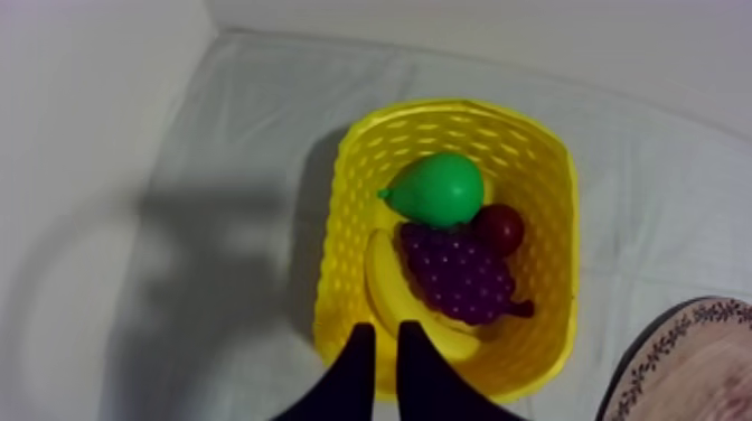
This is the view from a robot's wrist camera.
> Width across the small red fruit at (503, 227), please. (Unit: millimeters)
48 mm.
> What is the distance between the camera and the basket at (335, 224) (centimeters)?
32.5 cm.
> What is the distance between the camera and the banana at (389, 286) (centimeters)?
38.0 cm.
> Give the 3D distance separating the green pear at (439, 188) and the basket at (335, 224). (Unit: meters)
0.104 m.
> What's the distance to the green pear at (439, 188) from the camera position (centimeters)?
37.7 cm.
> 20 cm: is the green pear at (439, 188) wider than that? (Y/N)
N.
